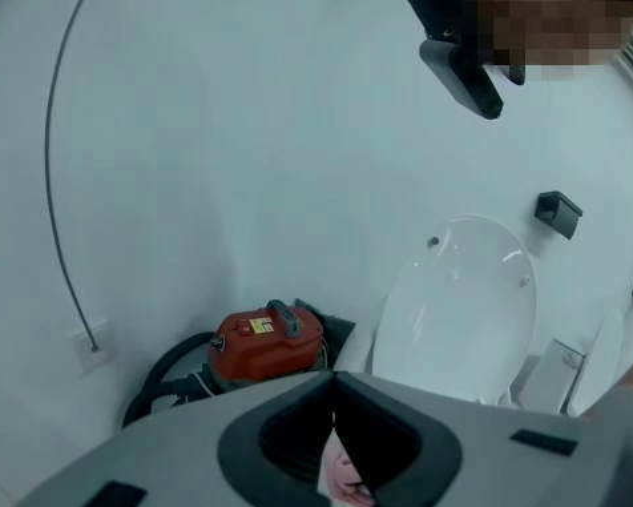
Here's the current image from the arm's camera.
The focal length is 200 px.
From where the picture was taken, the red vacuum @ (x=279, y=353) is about 43 centimetres away.
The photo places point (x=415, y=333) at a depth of 35 centimetres.
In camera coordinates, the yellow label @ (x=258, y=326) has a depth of 48 centimetres.
